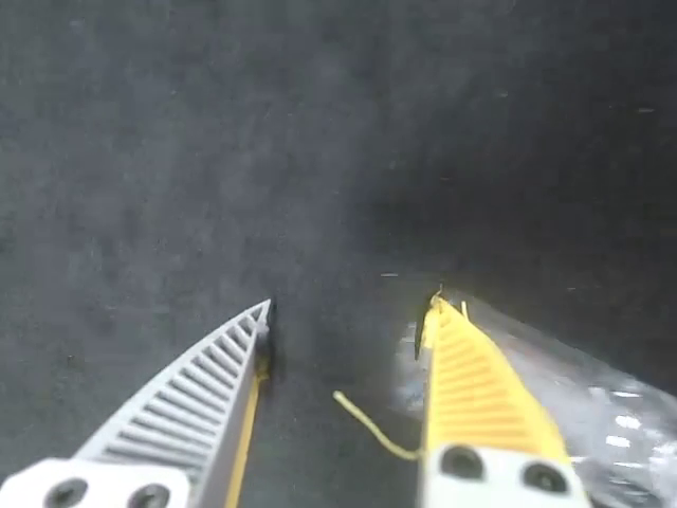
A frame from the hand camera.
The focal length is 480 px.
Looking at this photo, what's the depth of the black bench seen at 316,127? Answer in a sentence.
The camera is 15.3 cm from the black bench seen at 316,127.
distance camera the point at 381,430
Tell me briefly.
Somewhere near 18.2 cm.
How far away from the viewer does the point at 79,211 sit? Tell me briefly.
16.4 cm or so.
